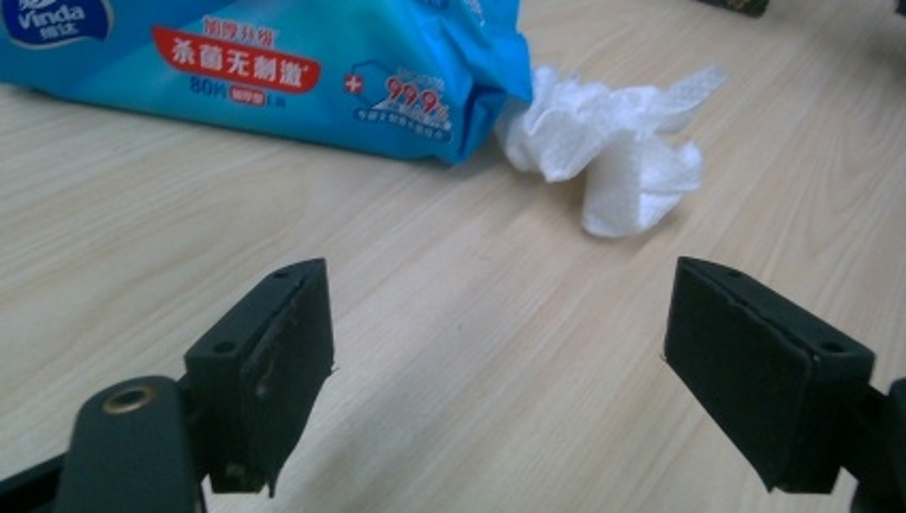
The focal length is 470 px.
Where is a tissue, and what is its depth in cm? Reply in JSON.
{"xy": [622, 150], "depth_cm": 16.5}
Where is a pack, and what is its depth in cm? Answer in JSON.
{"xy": [266, 65], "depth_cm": 17.2}
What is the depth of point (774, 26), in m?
0.35
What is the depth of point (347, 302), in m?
0.16
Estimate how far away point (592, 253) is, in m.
0.19
